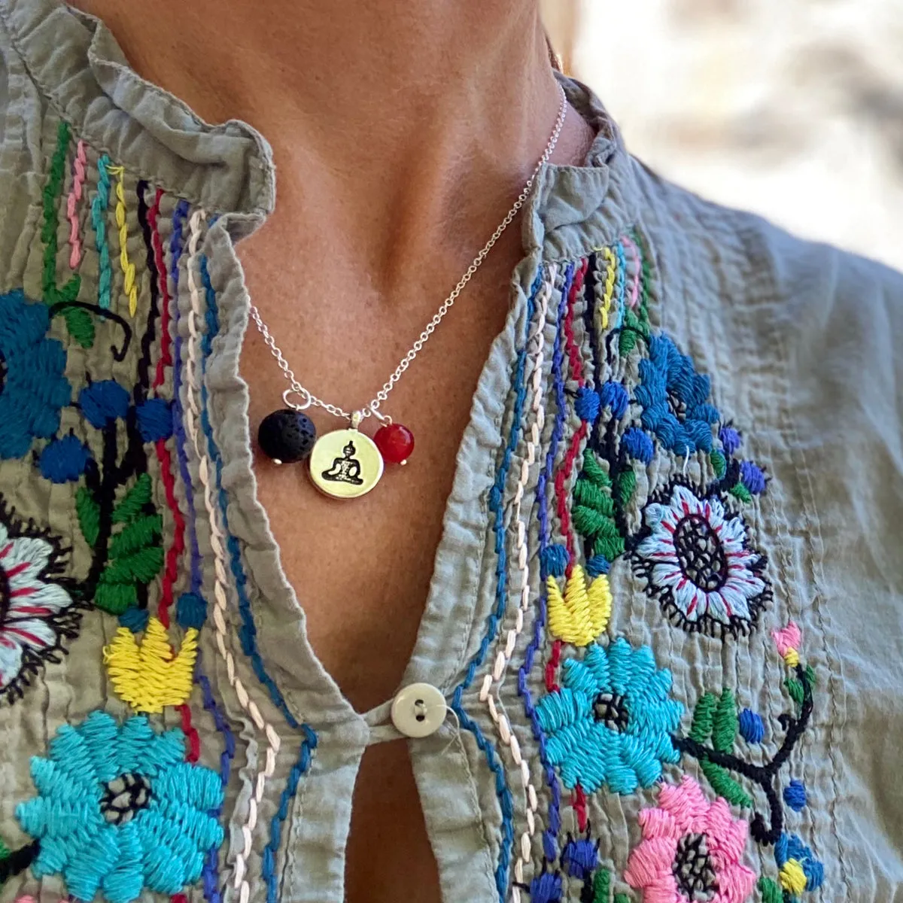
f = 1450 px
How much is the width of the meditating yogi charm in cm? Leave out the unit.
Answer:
1.5
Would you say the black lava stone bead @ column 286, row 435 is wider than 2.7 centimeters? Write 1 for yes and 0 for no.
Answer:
0
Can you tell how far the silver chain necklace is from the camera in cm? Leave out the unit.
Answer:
29.7
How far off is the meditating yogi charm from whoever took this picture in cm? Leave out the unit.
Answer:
30.4
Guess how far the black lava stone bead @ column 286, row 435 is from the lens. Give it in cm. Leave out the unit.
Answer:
29.6
